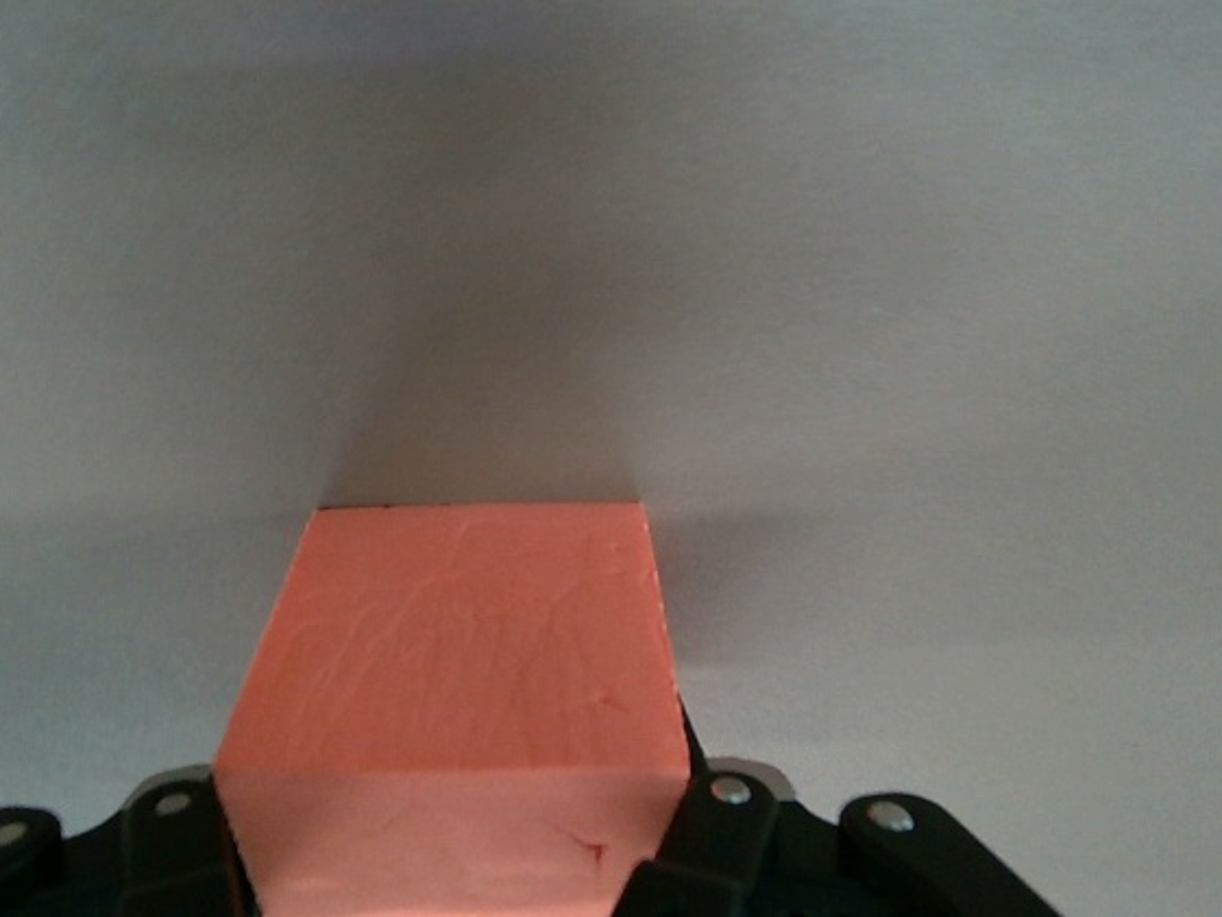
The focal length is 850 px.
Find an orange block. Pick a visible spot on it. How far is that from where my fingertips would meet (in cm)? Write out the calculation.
Where the fingertips would meet: at (475, 708), depth ≈ 16.4 cm
Orange block: at (454, 746), depth ≈ 11.0 cm
Forward = object depth - fingertip depth = 11.0 - 16.4 = -5.4 cm
Right of the fingertips ≈ 0.1 cm
Down from the fingertips ≈ -1.5 cm
Straight-line distance = √(forward² + right² + down²) = √((-5.4)² + 0.1² + (-1.5)²) = 5.6 cm
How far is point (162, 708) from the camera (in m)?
0.193
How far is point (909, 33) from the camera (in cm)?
12.3
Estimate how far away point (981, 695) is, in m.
0.183
